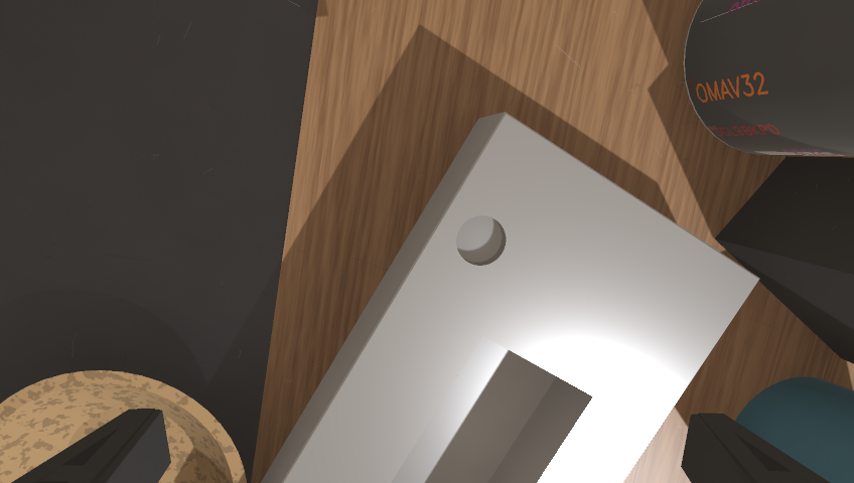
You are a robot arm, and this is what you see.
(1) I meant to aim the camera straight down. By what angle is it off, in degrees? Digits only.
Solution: 12
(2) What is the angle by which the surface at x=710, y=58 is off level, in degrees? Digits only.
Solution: 90
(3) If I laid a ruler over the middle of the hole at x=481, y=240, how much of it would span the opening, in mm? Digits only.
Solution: 16
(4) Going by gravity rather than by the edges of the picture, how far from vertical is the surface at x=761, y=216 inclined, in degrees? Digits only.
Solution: 0
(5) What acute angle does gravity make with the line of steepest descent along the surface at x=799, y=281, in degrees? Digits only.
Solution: 0
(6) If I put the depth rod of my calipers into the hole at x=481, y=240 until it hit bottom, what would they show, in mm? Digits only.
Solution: 5
